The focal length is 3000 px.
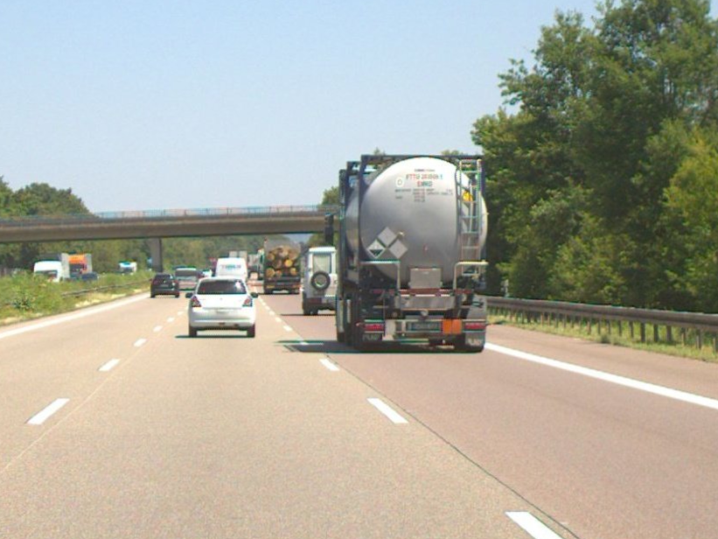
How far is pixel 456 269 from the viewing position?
58.1 m

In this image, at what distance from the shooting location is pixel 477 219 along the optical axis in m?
58.2

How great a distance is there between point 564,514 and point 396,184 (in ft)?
132

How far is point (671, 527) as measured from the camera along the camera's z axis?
18.0 m

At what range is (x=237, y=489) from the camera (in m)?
21.0

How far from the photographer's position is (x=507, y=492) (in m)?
20.8

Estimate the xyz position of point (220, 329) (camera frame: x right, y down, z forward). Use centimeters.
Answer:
(-344, 148, 7482)

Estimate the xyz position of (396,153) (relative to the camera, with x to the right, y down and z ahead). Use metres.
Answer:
(0.74, -2.26, 58.97)

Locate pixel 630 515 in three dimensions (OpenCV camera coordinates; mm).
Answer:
(1679, 1520, 18674)

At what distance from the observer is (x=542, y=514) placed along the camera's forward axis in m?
18.9

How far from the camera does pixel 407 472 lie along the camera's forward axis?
74.5ft

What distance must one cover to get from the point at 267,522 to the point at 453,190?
40.1 metres

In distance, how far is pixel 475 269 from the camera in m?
58.3

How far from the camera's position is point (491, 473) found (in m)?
22.6

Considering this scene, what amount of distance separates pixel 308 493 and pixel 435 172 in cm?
3801

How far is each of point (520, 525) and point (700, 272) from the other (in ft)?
199
